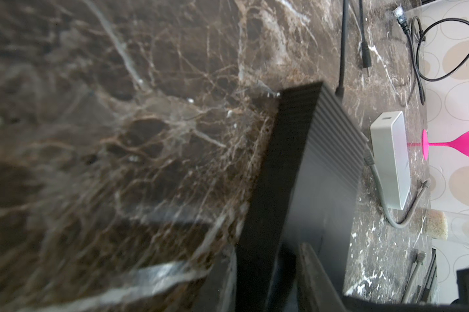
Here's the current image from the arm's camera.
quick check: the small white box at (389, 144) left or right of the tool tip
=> Right.
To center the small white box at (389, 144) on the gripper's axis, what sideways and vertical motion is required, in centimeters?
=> 14.4 centimeters right; 3.6 centimeters down.
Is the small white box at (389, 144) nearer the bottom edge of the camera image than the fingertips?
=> No.
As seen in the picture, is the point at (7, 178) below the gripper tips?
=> No.
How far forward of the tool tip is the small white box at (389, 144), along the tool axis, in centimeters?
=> 15.4 centimeters.
